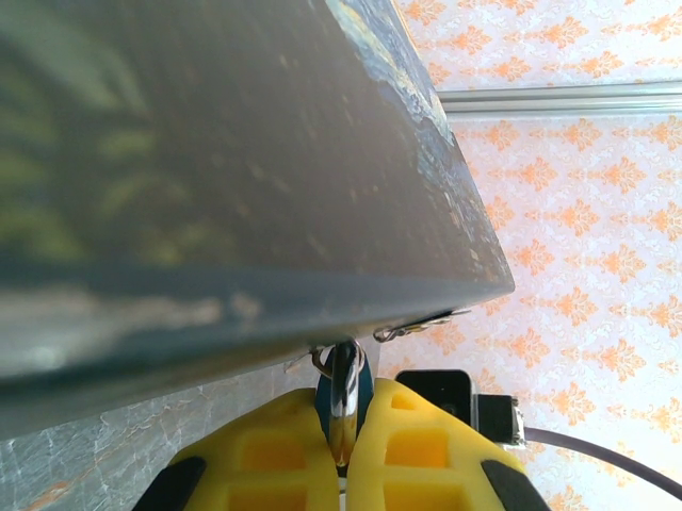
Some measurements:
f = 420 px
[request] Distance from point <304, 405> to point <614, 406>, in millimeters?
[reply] 678 mm
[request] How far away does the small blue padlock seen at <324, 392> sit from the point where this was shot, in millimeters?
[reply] 83 mm
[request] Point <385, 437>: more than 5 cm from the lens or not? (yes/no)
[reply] yes
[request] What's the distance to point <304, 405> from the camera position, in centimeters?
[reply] 8.2 cm
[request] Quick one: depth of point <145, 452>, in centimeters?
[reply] 18.3 cm
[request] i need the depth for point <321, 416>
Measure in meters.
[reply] 0.079 m
